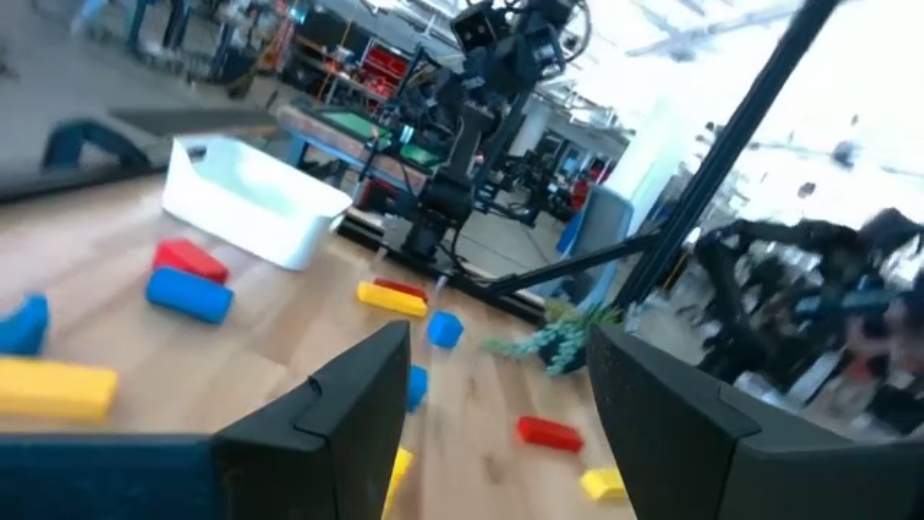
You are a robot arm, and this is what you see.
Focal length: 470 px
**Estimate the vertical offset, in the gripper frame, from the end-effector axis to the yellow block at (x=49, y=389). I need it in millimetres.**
It's 99 millimetres down.

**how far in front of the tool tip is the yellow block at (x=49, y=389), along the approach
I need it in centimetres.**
Around 12.3 centimetres to go.

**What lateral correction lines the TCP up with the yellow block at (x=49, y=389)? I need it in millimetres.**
Maybe 244 millimetres to the left.

